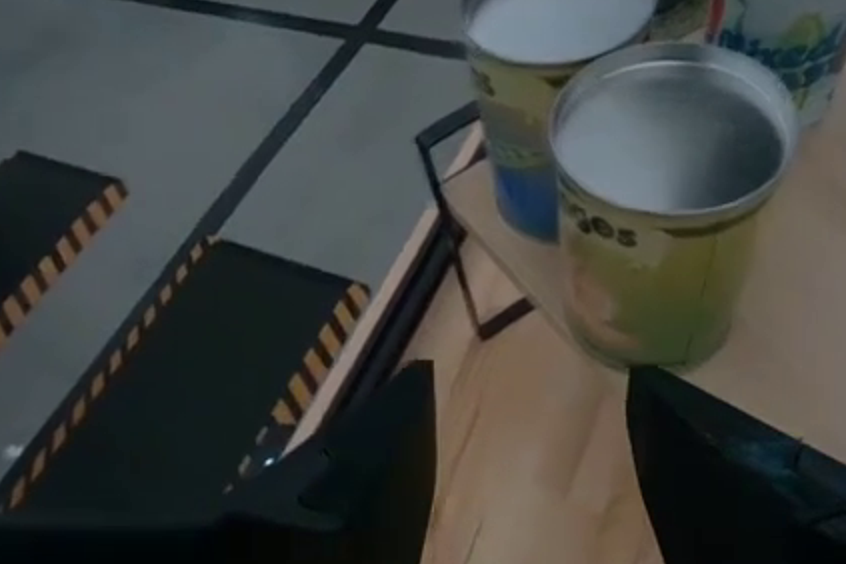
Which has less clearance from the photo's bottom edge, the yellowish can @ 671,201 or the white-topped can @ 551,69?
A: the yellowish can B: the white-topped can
A

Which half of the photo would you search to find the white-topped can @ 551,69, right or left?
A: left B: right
B

